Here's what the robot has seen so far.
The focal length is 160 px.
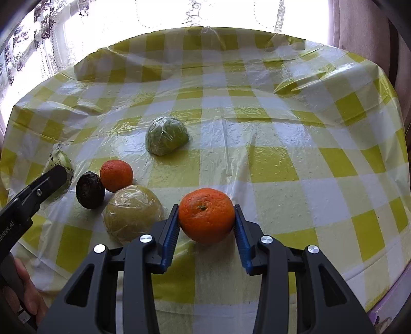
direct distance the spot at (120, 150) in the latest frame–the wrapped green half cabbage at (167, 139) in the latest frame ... 8.8 centimetres.
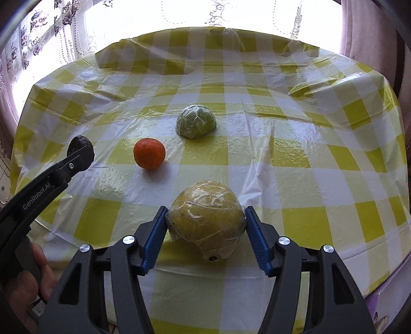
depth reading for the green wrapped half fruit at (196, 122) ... 20.0 centimetres.
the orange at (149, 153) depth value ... 16.4 centimetres.
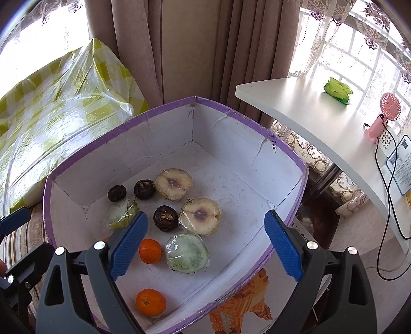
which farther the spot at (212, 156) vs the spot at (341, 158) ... The spot at (212, 156).
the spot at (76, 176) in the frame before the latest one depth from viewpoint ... 18.0 centimetres.
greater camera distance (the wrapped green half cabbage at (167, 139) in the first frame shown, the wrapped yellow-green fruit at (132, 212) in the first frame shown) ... The wrapped green half cabbage.
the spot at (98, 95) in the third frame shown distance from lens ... 29.2 centimetres.
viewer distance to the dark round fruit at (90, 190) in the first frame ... 13.5 centimetres.
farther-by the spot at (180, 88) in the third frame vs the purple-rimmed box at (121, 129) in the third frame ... 43.7 centimetres.
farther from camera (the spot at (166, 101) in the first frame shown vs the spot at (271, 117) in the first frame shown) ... The spot at (166, 101) in the first frame shown.
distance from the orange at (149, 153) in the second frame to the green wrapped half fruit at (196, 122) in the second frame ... 7.5 centimetres.
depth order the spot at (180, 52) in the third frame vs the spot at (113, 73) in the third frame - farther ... The spot at (180, 52) in the third frame.
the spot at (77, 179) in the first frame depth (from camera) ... 17.6 centimetres.
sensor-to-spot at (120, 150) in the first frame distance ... 20.8 centimetres.
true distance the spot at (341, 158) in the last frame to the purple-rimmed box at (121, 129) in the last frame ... 36.4 centimetres.
